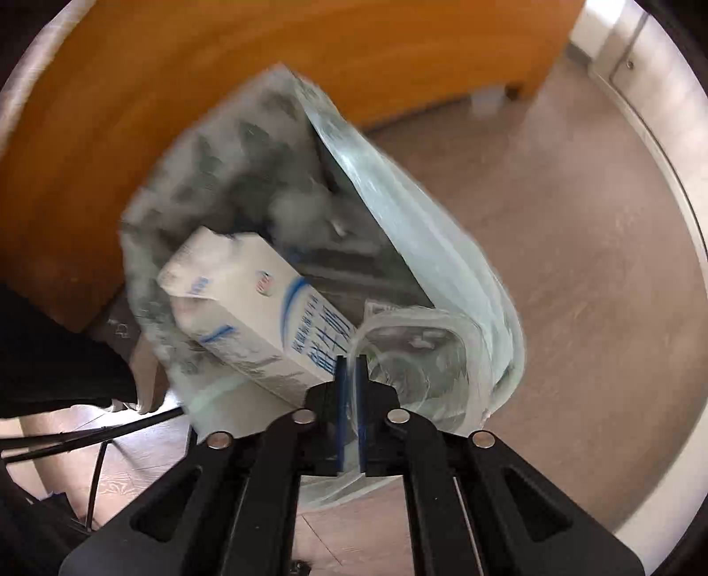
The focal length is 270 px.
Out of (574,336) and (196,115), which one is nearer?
(196,115)

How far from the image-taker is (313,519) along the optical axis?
31.1cm

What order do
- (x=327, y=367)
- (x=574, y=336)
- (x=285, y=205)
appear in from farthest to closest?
(x=574, y=336) > (x=285, y=205) > (x=327, y=367)

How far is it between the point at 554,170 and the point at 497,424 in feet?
1.330

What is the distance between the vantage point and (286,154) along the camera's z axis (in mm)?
191

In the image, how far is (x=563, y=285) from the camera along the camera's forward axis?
305 mm

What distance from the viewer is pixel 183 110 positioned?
161mm

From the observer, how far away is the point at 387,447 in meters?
0.070

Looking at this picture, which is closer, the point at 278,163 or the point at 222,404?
the point at 222,404

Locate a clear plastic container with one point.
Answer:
(416, 355)

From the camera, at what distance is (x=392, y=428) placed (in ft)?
0.242

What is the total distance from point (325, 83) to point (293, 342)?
24.7cm

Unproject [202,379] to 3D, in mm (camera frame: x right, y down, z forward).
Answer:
(-103, 59, 162)

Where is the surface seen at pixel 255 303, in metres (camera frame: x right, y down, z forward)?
(-0.057, 0.005, 0.156)

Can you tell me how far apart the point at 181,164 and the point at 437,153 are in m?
0.339

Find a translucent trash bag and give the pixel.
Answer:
(398, 213)

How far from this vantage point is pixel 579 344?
11.45 inches

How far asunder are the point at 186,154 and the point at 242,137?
45mm

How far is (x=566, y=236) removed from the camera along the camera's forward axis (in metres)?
0.312
